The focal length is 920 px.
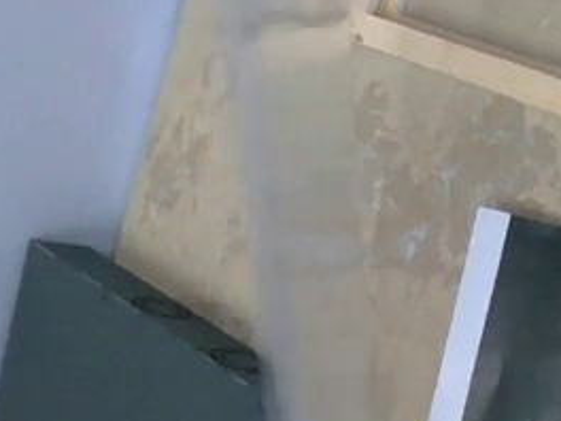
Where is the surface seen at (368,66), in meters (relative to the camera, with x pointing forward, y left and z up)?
(0.486, -0.047, 0.074)

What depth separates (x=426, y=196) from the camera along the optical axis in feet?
1.469

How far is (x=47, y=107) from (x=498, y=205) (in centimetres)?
32.5

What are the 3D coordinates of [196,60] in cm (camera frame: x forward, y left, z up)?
(59.8, 5.0, 9.2)

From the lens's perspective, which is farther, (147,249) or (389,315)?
(147,249)

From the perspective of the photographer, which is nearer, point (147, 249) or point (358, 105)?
point (358, 105)

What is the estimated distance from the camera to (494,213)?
405 millimetres

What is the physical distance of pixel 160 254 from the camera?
0.601 metres

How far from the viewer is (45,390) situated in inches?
23.81

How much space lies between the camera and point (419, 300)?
442 millimetres

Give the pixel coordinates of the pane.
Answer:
[270, 296]

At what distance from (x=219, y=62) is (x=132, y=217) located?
12.4cm

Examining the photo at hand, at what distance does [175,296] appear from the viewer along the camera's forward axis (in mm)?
586

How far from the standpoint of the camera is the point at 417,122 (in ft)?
1.499

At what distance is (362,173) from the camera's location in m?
0.481

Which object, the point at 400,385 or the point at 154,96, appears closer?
the point at 400,385

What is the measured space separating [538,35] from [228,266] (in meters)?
0.232

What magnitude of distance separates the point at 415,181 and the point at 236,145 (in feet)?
0.463
